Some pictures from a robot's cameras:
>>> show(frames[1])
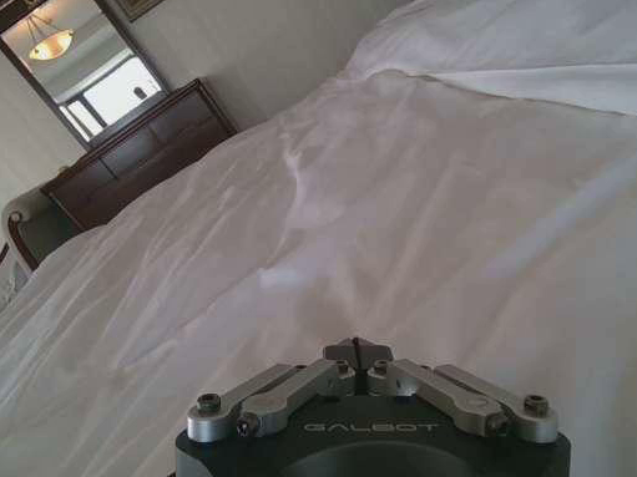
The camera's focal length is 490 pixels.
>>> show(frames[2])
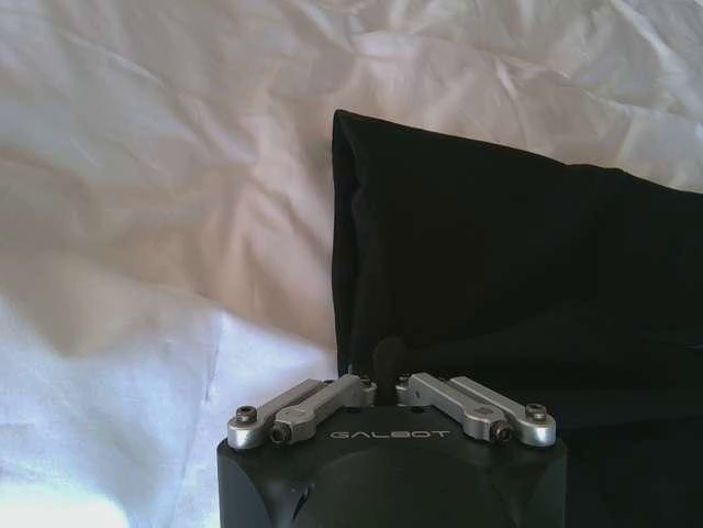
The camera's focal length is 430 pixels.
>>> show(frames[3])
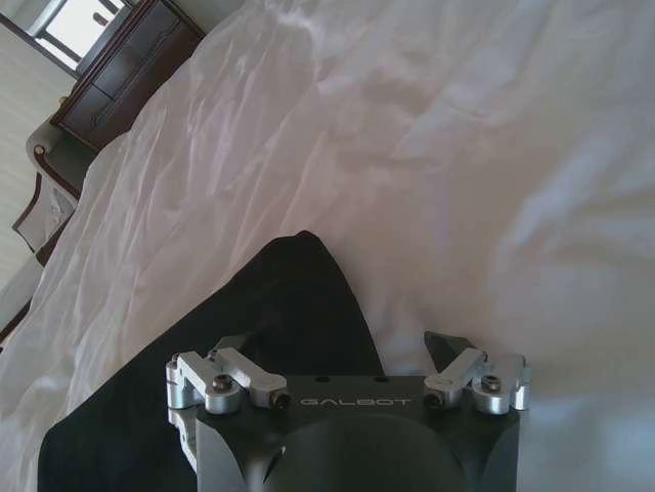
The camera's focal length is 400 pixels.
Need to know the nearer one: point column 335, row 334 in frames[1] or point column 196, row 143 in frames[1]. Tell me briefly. The nearer one is point column 335, row 334 in frames[1].
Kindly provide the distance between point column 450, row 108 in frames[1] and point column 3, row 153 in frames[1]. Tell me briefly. I get 12 ft.
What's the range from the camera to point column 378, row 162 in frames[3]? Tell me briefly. 1 ft or so.
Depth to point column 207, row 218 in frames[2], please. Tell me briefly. It's 1 ft away.
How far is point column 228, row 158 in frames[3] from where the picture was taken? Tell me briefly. I'd say 2 ft.
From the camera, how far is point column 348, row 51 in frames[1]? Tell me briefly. Point column 348, row 51 in frames[1] sits about 11 ft away.
